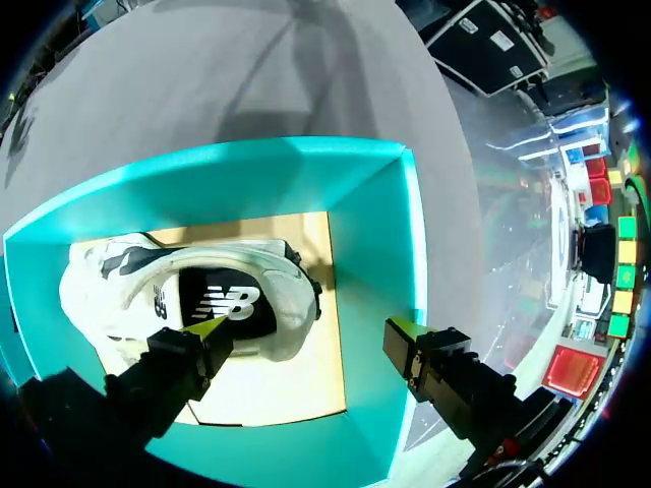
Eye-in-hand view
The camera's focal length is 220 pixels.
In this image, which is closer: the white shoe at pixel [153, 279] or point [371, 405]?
the white shoe at pixel [153, 279]
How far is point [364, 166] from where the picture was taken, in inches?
4.1 inches
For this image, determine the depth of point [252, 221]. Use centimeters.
20.6 centimeters
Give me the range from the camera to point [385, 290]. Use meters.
0.127 meters
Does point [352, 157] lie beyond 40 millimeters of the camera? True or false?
true
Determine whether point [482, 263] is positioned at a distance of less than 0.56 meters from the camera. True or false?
true
